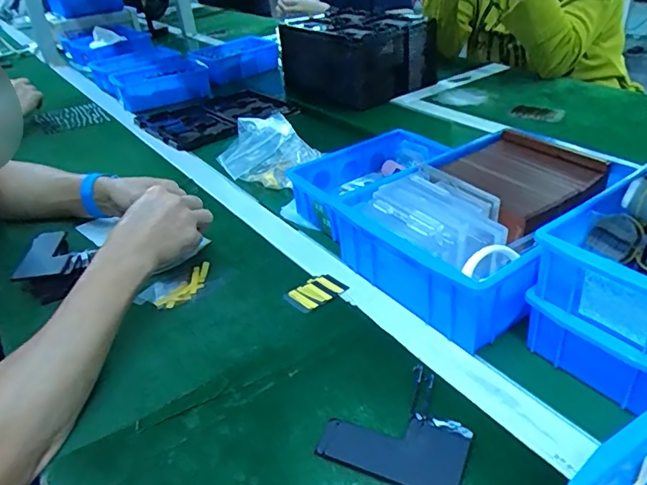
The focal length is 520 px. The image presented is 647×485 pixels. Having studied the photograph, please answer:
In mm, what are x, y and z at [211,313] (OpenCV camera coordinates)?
(-116, 74, 538)

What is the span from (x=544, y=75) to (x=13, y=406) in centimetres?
109.5

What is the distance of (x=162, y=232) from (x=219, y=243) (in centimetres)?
14.4

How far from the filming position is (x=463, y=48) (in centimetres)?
132.4

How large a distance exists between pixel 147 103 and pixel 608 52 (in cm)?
107.8

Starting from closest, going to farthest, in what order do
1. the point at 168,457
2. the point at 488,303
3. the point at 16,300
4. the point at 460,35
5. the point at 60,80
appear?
the point at 168,457, the point at 488,303, the point at 16,300, the point at 460,35, the point at 60,80

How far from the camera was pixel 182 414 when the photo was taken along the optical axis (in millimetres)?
425

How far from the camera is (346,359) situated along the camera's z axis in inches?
18.37

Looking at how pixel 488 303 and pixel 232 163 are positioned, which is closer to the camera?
pixel 488 303

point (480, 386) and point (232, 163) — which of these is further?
point (232, 163)

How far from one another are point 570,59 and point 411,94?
34.3cm

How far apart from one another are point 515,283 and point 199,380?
28.6 cm

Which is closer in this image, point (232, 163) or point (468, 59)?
point (232, 163)

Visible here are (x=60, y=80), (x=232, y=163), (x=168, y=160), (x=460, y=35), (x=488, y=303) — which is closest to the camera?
(x=488, y=303)

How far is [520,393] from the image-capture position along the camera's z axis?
426 mm

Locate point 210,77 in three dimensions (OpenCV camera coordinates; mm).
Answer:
(-275, -402, 1261)

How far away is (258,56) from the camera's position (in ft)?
4.304

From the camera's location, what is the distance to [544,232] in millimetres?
394

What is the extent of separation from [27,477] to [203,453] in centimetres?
12.8

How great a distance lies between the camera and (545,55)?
1.047 m

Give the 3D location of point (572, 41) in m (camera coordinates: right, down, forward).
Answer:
(0.508, -0.410, 1.054)

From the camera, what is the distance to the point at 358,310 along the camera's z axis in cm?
52.1

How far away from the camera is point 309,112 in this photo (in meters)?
1.067
